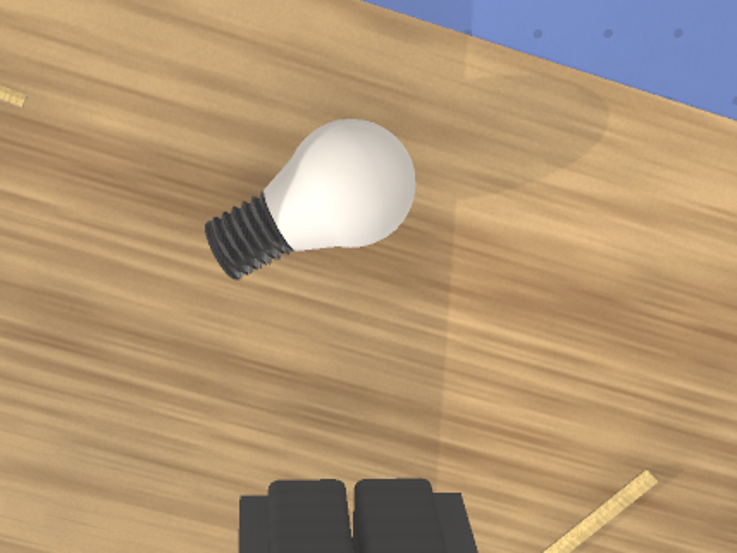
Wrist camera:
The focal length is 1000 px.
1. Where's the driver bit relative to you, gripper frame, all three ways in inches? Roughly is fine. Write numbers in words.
Right by three inches; down by five inches; forward by five inches
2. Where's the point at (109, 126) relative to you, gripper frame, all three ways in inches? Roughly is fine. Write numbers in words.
Left by two inches; up by zero inches; forward by six inches
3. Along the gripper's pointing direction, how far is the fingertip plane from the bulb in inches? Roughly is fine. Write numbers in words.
Four inches
